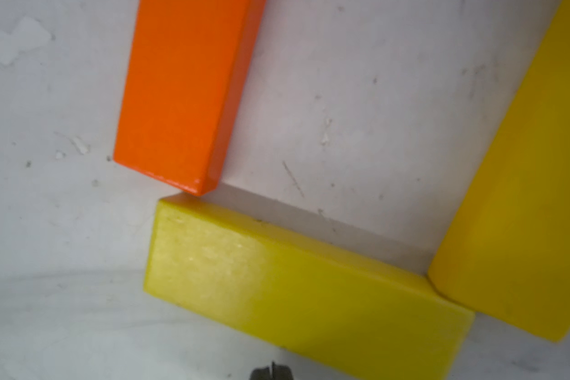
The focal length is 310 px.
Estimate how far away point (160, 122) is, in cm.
8.5
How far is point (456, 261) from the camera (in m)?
0.08
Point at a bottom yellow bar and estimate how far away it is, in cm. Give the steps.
Location: (304, 302)
Endpoints: (152, 231), (456, 353)
Size in the image = √((456 - 152)² + (353 - 231)²) = 328 px
Actual size ≈ 8.9 cm
Depth = focal length · actual size / size in the image = 310 · 8.9 / 328 = 8.4 cm
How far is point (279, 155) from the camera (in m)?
0.09
